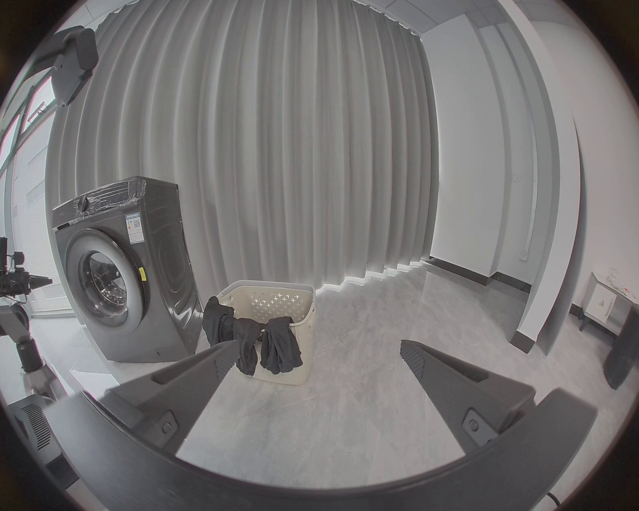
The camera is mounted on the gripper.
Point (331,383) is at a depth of 23.7 inches.
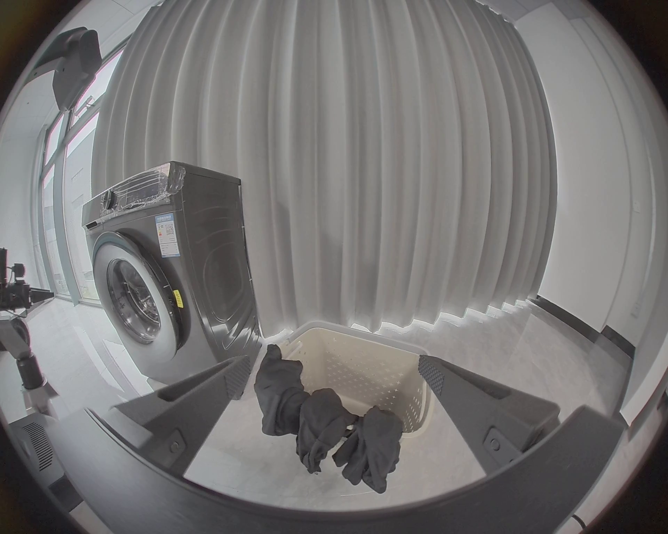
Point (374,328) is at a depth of 38.4 inches.
